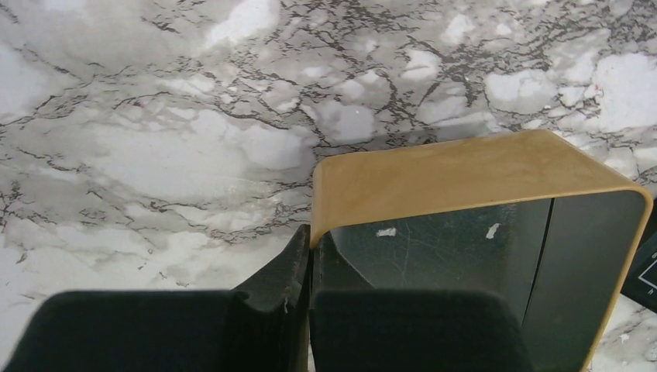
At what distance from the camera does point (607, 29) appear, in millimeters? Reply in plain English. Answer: Point (607, 29) lies at roughly 168 millimeters from the camera.
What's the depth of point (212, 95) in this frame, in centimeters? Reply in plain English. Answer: Point (212, 95) sits 16.9 centimeters from the camera.
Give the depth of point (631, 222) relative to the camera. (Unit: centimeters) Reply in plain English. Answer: In camera coordinates, point (631, 222) has a depth of 12.1 centimeters.
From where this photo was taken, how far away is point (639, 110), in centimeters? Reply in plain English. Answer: Relative to the camera, point (639, 110) sits at a depth of 18.5 centimeters.
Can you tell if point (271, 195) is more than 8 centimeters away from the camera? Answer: yes
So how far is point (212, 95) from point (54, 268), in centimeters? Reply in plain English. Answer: From point (212, 95) to point (54, 268) it is 14.6 centimeters.
